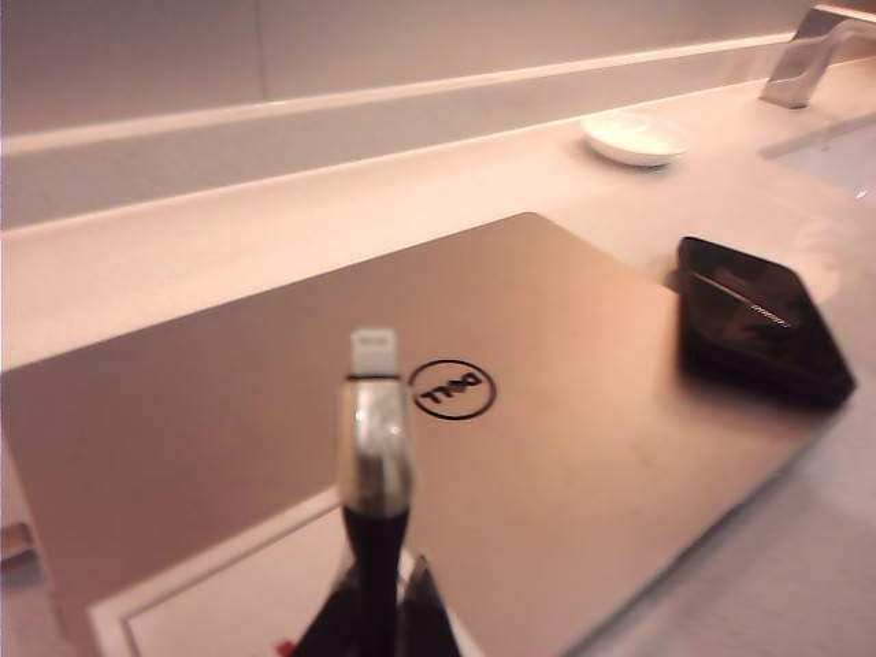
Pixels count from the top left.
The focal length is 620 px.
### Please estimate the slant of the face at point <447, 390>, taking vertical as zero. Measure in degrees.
90

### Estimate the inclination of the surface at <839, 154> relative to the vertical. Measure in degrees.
80

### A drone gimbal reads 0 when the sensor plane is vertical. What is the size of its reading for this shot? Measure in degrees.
38

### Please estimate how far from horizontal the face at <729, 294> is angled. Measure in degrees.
12

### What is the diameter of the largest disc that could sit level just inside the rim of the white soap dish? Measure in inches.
4

